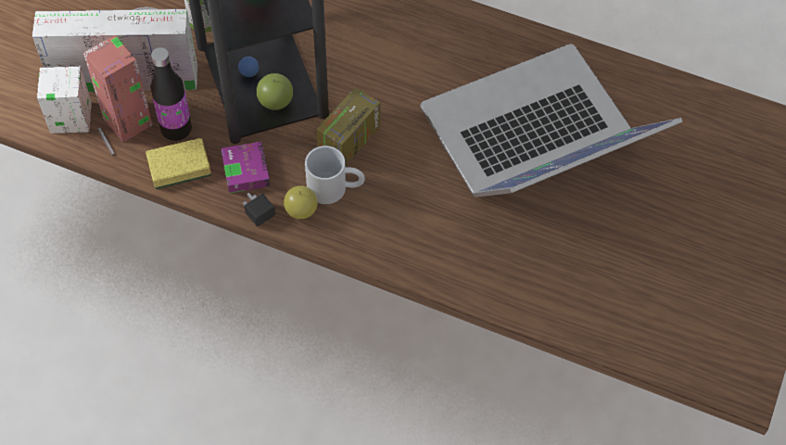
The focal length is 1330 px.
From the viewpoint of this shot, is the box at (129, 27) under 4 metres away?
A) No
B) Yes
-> B
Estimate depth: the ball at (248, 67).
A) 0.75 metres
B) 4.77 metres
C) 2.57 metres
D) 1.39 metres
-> C
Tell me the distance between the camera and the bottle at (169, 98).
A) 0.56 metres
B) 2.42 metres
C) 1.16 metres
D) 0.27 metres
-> B
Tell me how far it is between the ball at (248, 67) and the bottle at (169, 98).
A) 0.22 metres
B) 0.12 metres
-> A
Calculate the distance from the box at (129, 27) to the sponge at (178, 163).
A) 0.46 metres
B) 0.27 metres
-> B
